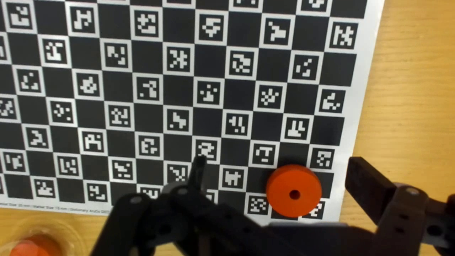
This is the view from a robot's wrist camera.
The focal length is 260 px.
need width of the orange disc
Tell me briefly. Side to side, the width of the orange disc is about 3.8cm.
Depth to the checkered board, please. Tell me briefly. The distance between the lens and the checkered board is 16.5cm.
